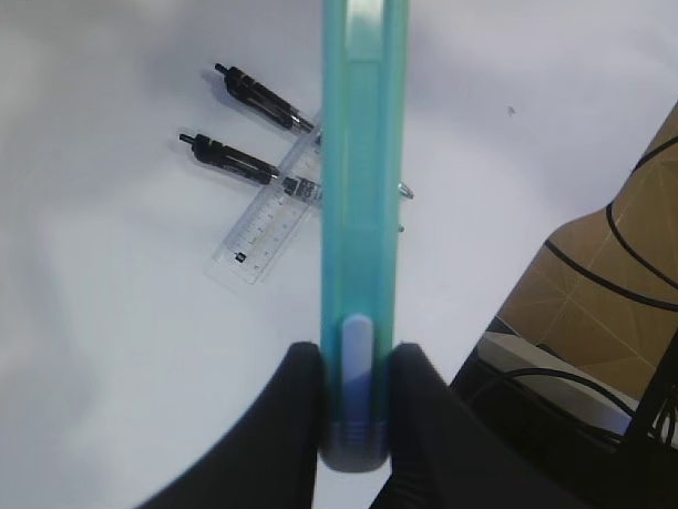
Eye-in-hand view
How far away does the surface at (423, 396) sit from the point where this was shot (m)? Digits only.
Answer:
0.094
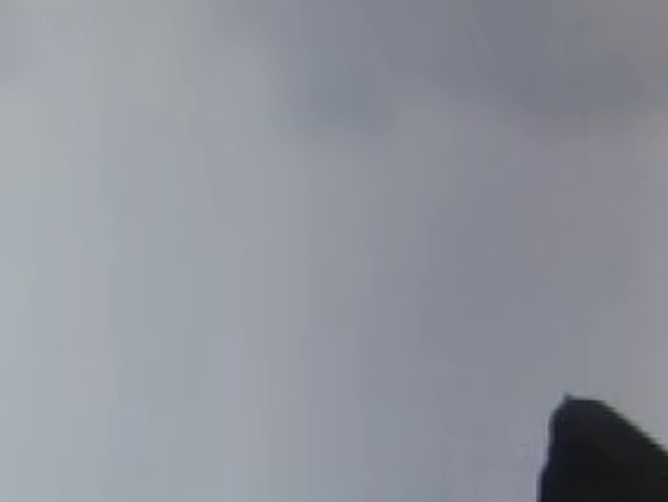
How far away does the surface at (405, 165) sit from the point where this was shot (m)? Digits only.
Answer:
0.271
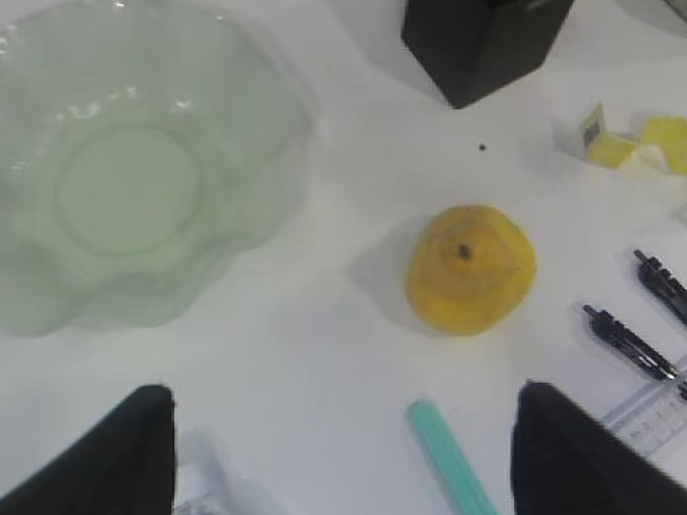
How far away does the surface at (170, 2) sit from the point where this was shot (m)? Digits only.
Answer:
0.466
